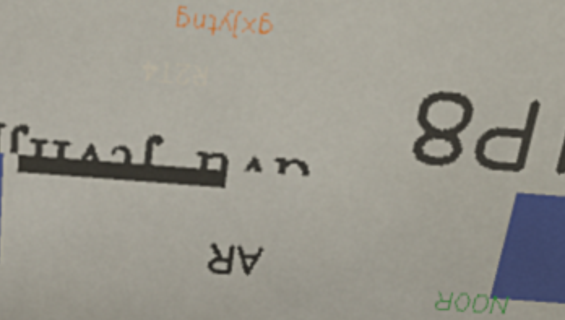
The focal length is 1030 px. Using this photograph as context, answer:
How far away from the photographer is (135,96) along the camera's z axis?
114 millimetres

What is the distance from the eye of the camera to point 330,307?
0.128m

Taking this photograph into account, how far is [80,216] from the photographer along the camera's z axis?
0.118 m

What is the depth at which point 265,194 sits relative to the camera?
0.120 metres

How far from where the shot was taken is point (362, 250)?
0.411ft

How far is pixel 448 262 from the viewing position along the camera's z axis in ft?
0.418

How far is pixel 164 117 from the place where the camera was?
0.377ft
